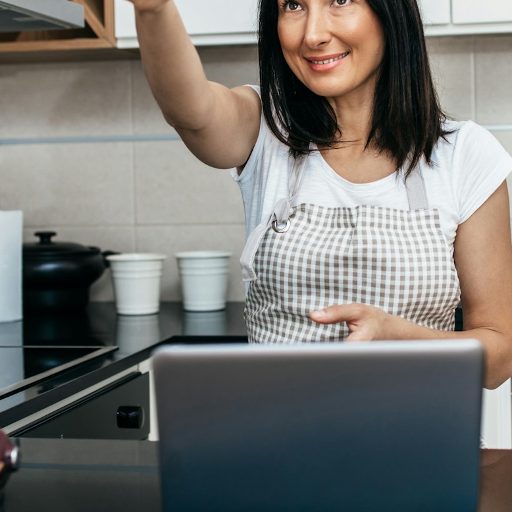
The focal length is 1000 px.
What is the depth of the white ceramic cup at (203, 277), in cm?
251.6
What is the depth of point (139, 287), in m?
2.484
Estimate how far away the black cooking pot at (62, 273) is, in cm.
243.0
